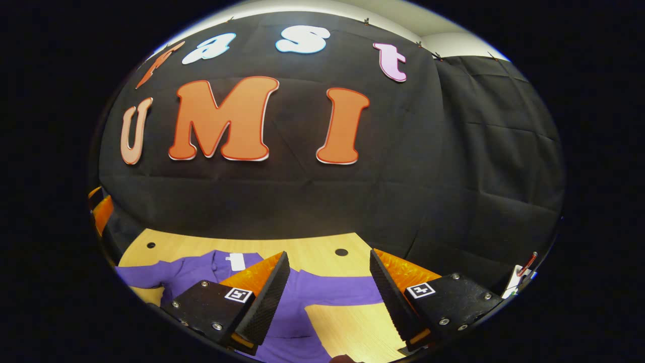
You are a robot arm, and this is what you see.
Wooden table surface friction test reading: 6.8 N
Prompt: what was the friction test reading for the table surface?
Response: The table surface friction test read 6.8 N.

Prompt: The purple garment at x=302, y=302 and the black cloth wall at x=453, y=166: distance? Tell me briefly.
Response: Roughly 92.2 cm in a straight line.

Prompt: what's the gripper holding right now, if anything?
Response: nothing

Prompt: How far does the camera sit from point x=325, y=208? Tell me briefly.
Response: Roughly 64.8 cm from the viewpoint.

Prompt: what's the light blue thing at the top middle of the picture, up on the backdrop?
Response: a letter S

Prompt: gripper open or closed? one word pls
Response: open

